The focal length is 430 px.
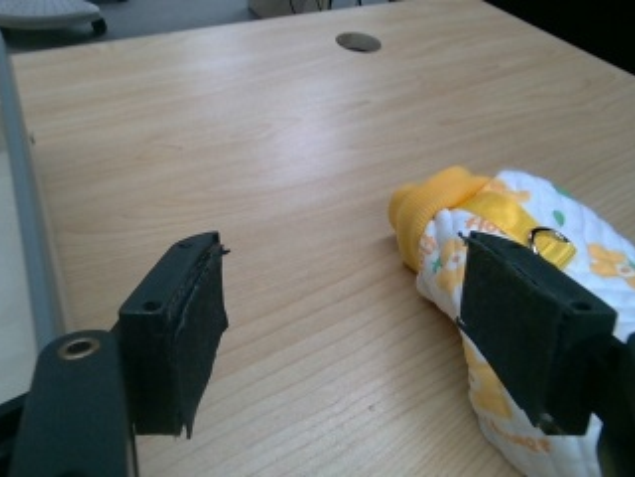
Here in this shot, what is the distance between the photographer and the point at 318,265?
251 millimetres

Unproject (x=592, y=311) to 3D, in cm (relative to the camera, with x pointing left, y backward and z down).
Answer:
(-4.3, -6.8, 1.1)

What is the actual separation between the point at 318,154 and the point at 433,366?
175 mm

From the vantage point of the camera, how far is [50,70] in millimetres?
360

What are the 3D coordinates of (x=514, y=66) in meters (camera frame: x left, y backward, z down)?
(-0.208, -0.463, -0.182)

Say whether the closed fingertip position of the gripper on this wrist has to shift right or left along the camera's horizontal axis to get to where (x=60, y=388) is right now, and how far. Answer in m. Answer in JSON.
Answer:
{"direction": "left", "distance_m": 0.039}

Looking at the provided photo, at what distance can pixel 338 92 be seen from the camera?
38.6cm

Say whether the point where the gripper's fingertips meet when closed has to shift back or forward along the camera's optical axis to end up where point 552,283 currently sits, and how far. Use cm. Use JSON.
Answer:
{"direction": "back", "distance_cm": 3.6}

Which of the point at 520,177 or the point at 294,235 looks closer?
the point at 520,177

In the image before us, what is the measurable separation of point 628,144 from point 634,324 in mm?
285

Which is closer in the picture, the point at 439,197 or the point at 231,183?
the point at 439,197

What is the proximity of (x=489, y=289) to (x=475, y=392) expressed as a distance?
0.11m

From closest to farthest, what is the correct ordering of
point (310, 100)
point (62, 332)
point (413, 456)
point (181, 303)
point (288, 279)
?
1. point (181, 303)
2. point (62, 332)
3. point (413, 456)
4. point (288, 279)
5. point (310, 100)

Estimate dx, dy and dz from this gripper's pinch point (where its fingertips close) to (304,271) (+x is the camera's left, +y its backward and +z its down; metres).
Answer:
(0.012, -0.133, 0.011)

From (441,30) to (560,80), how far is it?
0.14m

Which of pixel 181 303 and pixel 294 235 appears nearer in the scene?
pixel 181 303

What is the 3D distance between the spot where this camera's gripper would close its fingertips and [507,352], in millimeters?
46

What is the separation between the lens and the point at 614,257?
0.656ft

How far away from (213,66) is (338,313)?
10.97 inches

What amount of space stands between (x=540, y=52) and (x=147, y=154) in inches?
17.63

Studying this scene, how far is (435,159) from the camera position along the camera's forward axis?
33.4cm

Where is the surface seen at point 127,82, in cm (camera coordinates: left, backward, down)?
(16.2, -36.0, -13.3)

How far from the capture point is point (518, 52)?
49.1 centimetres

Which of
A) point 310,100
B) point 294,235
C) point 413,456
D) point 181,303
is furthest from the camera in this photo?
point 310,100

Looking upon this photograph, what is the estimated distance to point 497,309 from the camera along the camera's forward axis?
0.09 meters

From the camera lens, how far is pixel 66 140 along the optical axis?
0.30 metres

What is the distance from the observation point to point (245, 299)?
0.23 meters
